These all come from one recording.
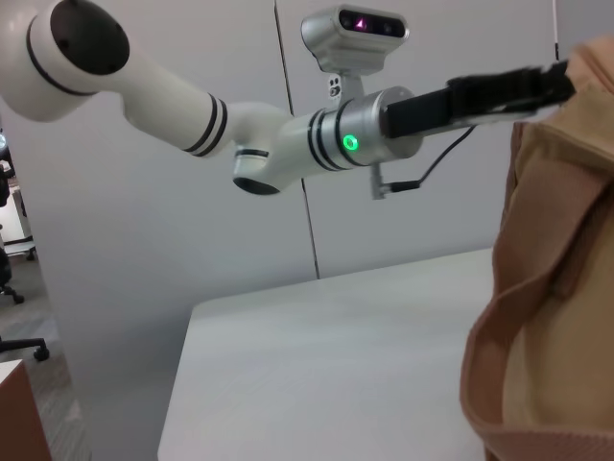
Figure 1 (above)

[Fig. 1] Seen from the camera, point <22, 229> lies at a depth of 479.3cm.
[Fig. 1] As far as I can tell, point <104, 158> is 81.7cm from the camera.
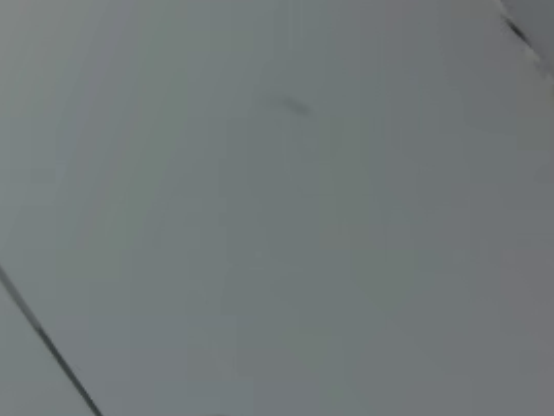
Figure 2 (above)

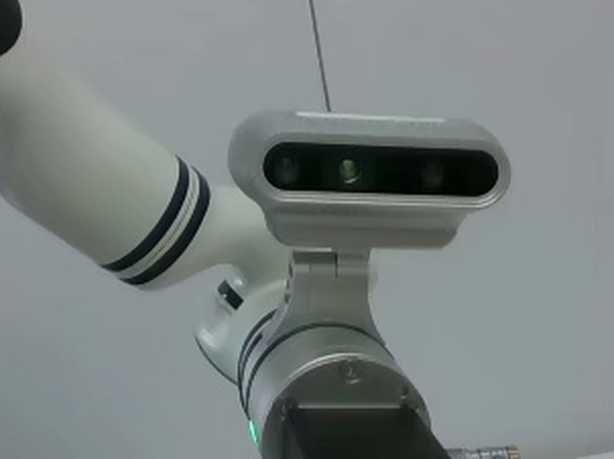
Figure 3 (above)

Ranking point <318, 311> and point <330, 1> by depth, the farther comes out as point <330, 1>.
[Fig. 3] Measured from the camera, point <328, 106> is 86.3cm away.
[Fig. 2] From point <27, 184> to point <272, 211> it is 17.3cm.
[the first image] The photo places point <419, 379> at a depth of 52.7cm.
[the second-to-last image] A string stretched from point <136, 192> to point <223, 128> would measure 7.7cm.
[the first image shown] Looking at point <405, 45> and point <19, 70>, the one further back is point <405, 45>.
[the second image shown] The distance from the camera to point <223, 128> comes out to 88.3cm.
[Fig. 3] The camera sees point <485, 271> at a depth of 87.7cm.
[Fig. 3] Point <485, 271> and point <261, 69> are 21.2cm apart.
